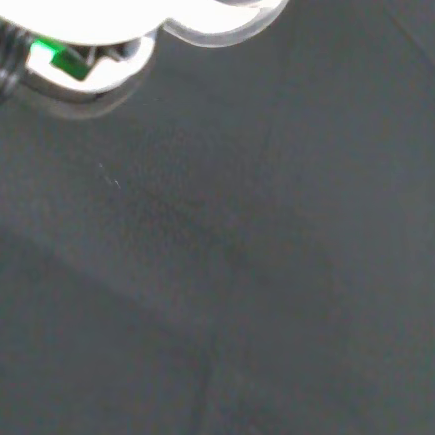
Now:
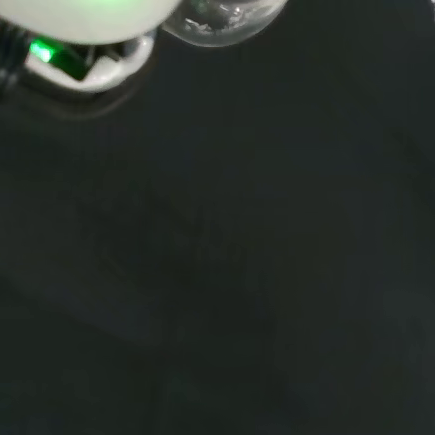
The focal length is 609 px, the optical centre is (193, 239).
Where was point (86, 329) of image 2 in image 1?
[133, 309]
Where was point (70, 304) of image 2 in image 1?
[116, 282]
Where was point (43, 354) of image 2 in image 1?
[87, 334]
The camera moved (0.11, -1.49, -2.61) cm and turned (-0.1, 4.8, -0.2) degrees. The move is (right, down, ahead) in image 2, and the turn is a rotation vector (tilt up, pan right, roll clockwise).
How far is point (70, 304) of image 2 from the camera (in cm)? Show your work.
In image 1: (116, 282)
Lens distortion: small
Without the rotation = (116, 282) rotated by (0.1, -4.8, 0.2) degrees = (63, 281)
Parallax in y = 281 − 304 = -23 px
Pixels from centre = 281 − 239 = 42 px
Depth = (focal length × move down − pixels from centre × move ahead) / parallax = (609 × (-1.49) − 42 × (-2.61)) / (-23) = (-907.41 − (-109.62)) / (-23) = -797.79 / (-23) = 34.7 cm
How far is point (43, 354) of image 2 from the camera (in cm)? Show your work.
In image 1: (87, 334)
Lens distortion: small
Without the rotation = (87, 334) rotated by (0.1, -4.8, 0.2) degrees = (33, 334)
Parallax in y = 334 − 354 = -20 px
Pixels from centre = 334 − 239 = 95 px
Depth = (focal length × move down − pixels from centre × move ahead) / parallax = (609 × (-1.49) − 95 × (-2.61)) / (-20) = (-907.41 − (-247.95)) / (-20) = -659.46 / (-20) = 33.0 cm
